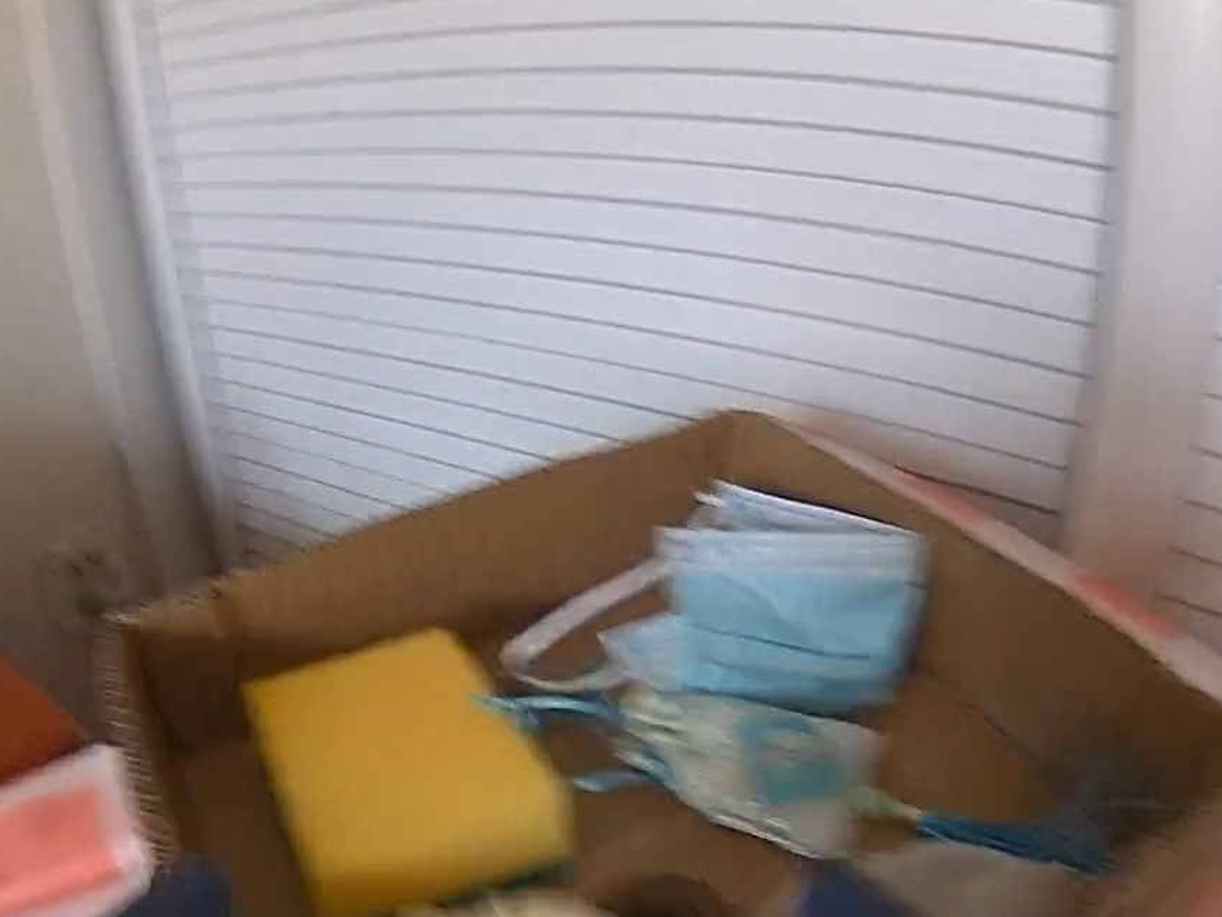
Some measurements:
(1) Quick one: in the image, is the cardboard box near (1023, 676) right of the yellow sponge or left of it?
Solution: Right
(2) which direction does the blue face mask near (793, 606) need to be dragged to reach the yellow sponge, right or left?
Solution: Left
(3) Is the yellow sponge thinner than 0.051 metres in width? Write 1 for yes and 0 for no.
Solution: 0
